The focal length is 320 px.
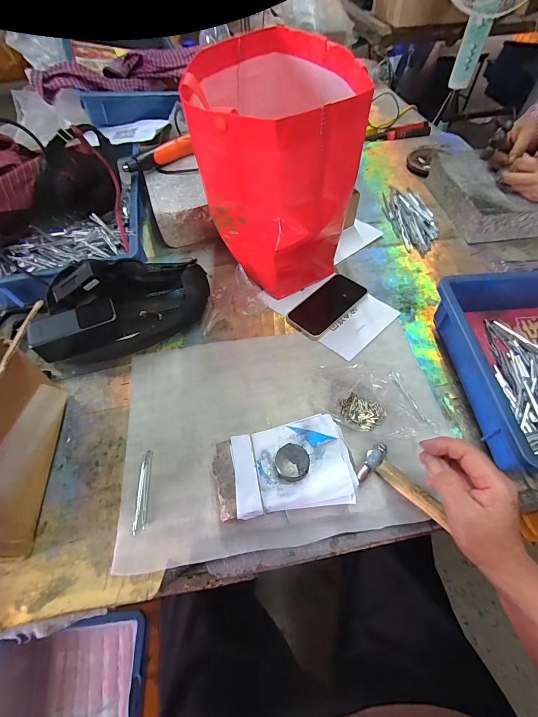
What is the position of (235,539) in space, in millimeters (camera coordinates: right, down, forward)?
(-39, 207, 362)

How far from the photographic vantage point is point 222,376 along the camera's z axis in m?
0.48

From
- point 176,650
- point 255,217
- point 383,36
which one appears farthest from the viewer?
point 383,36

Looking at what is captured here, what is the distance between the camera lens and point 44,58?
80.7 centimetres

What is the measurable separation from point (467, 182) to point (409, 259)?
0.21 meters

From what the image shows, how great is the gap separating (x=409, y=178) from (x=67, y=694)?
3.827 feet

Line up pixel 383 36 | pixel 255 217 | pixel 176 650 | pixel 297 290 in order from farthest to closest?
pixel 383 36, pixel 297 290, pixel 255 217, pixel 176 650

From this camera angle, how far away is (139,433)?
0.44m

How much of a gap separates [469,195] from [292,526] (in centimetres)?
67.6

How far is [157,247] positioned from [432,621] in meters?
0.74

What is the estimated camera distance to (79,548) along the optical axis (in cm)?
37.2

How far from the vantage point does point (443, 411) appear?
0.44 meters

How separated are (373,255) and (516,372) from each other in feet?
1.04

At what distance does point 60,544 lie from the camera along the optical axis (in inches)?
14.79

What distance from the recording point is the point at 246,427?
44.5 cm

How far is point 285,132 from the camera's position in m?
0.34

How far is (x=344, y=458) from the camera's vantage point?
371 millimetres

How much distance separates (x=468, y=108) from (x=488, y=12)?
1.25m

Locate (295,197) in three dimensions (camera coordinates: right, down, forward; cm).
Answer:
(3.4, -21.1, 41.3)

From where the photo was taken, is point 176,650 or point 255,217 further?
point 255,217

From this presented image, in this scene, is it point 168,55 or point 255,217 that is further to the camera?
point 168,55

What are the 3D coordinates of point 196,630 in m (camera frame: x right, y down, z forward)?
(-0.085, 0.318, 0.368)
